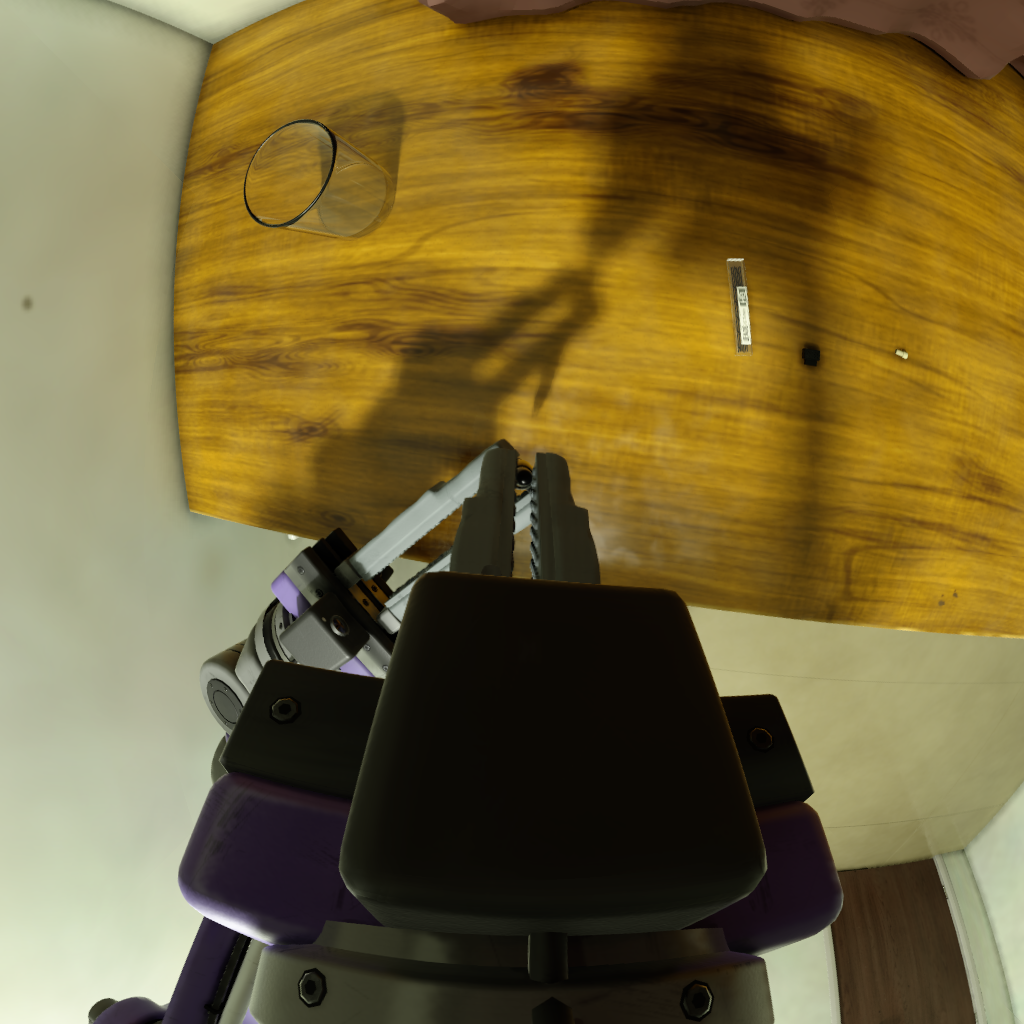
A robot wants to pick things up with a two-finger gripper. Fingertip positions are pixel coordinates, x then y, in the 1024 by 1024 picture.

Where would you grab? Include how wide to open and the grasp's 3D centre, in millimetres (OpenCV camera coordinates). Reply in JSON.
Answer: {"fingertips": [[285, 238], [343, 128]], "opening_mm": 90, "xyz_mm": [-139, -230, 250]}

